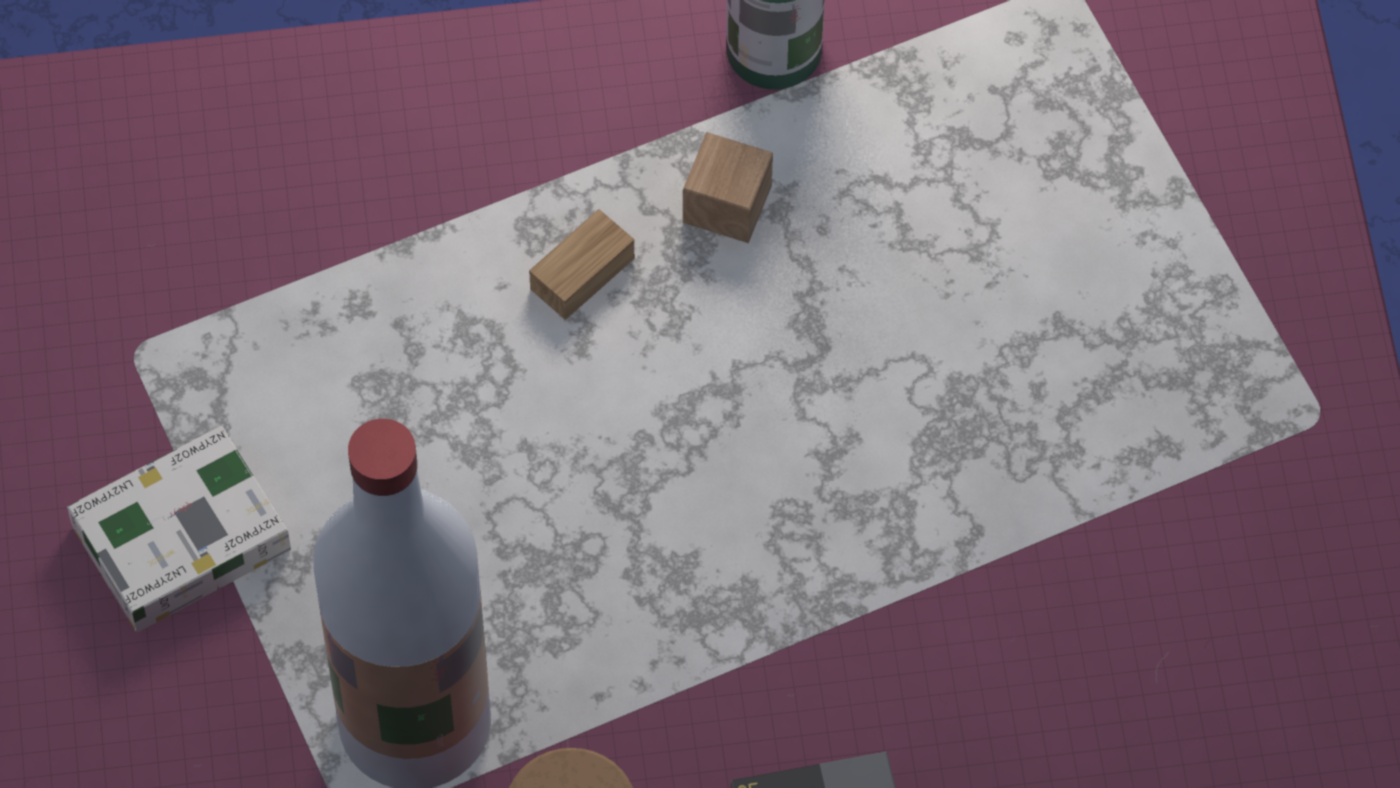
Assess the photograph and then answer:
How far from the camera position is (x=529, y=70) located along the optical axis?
253.2cm

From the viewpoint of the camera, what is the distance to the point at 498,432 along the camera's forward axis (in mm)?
2433

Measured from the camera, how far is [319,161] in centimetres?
250.6

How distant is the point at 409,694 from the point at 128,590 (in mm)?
199

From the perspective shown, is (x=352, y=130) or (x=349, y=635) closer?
(x=349, y=635)

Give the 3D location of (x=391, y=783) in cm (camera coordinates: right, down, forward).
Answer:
(-15.2, 19.2, 233.9)

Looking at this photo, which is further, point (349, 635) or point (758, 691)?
point (758, 691)

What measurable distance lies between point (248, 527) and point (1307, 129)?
1.976 feet

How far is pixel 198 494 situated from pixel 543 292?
0.212 meters

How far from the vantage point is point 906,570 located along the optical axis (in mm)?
2399

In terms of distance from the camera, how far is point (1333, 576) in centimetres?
239.9

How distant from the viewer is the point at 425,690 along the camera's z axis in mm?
2238

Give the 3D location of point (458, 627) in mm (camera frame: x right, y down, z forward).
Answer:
(-112, 108, 2202)

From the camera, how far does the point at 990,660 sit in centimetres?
237.6

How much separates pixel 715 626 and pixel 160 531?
28.2cm

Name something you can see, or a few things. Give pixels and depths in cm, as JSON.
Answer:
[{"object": "bottle", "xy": [402, 619], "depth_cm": 217.1}]

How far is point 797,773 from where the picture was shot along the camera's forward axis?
2.317 meters
